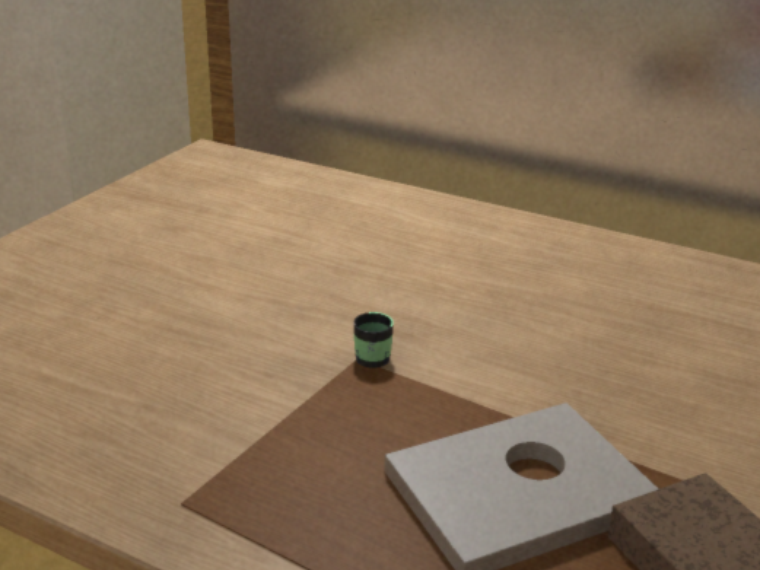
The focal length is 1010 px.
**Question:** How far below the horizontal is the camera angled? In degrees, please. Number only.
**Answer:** 29

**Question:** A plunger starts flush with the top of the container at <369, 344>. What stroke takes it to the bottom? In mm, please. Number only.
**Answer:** 30

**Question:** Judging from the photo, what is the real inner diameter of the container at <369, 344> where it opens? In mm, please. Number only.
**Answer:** 29

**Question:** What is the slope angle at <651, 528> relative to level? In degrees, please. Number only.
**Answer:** 1

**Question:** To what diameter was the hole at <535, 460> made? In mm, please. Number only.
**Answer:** 40

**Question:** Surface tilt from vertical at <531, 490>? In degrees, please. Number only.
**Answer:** 90

